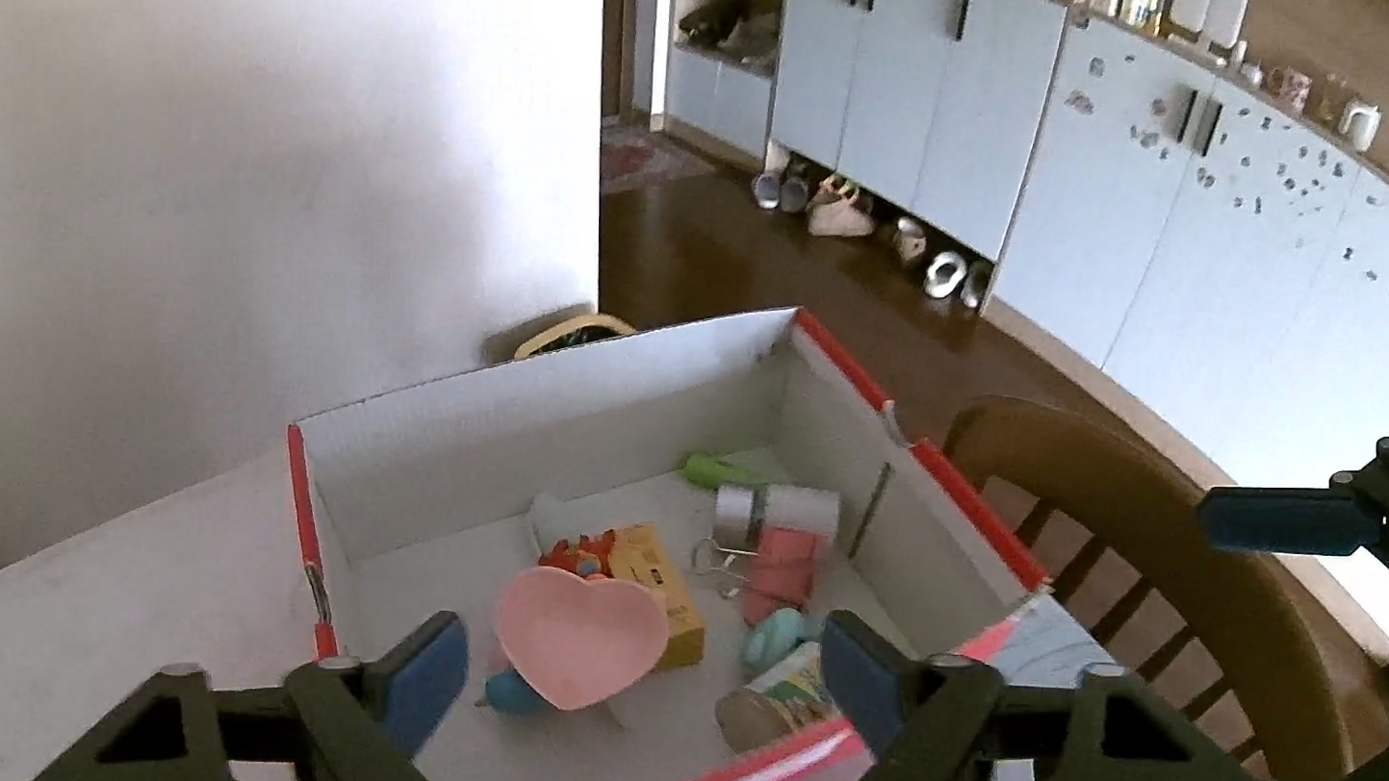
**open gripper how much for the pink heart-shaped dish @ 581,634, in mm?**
73 millimetres.

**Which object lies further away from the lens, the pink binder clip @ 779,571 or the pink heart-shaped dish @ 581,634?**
The pink binder clip.

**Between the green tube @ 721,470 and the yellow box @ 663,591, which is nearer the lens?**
The yellow box.

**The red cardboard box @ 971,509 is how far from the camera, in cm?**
30.0 centimetres.

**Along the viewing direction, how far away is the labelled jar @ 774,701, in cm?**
29.5 centimetres.

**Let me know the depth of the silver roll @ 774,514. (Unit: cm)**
37.6 centimetres.

